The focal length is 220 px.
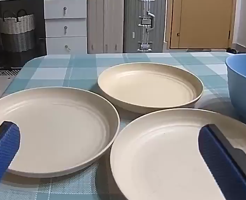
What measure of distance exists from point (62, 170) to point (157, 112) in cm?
18.0

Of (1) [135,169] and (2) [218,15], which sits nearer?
(1) [135,169]

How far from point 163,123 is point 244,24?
3.056 m

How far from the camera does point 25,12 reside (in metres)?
2.078

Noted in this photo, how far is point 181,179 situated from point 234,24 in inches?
126.51

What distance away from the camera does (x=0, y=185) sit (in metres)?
0.227

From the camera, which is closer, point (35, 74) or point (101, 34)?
point (35, 74)

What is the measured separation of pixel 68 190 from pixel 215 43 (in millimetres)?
3144

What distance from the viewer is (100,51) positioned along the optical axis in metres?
2.062

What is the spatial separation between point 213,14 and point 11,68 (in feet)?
8.759

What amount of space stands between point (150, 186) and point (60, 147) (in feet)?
0.466

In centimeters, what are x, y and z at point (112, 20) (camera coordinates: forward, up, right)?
(192.3, 75.2, -10.0)

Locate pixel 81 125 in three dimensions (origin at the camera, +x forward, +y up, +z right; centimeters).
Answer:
(35.5, -4.3, -6.9)

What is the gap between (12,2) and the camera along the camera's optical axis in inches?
81.67

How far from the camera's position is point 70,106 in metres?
0.398

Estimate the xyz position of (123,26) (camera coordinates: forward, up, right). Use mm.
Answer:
(1982, 703, 9)

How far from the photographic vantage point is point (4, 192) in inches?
8.63

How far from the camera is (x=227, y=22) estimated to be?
9.023 ft

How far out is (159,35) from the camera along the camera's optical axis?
80.72 inches

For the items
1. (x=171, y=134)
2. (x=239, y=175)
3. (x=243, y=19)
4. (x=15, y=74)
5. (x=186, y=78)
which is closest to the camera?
(x=239, y=175)

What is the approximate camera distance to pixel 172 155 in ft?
0.957

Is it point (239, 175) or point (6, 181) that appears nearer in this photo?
point (239, 175)

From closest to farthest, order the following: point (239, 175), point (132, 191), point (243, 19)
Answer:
point (239, 175), point (132, 191), point (243, 19)
